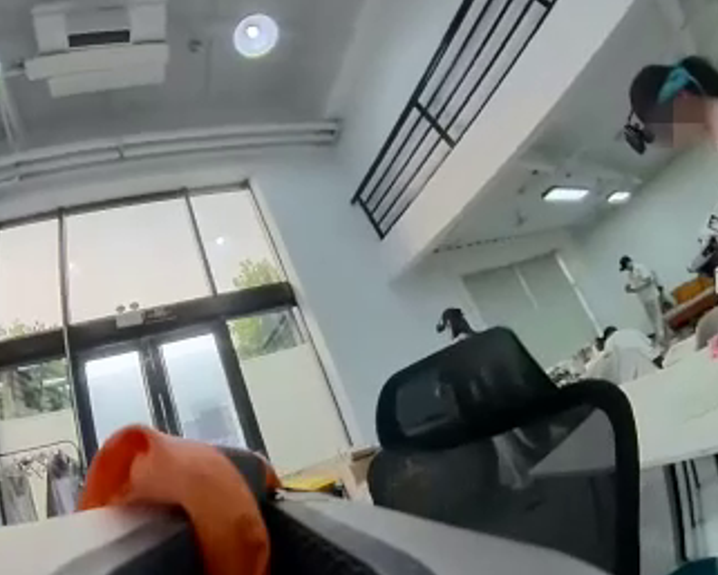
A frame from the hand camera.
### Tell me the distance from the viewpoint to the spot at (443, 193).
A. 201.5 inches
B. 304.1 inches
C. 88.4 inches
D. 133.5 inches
D. 133.5 inches

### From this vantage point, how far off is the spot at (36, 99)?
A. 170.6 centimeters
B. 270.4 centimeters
B. 270.4 centimeters

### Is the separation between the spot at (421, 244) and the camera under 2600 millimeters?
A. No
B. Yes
A. No

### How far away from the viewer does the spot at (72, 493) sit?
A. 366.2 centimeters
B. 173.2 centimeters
B. 173.2 centimeters

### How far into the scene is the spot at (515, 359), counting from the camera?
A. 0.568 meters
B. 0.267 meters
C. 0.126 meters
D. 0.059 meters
A. 0.568 meters

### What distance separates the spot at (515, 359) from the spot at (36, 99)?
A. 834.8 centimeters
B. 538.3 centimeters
B. 538.3 centimeters

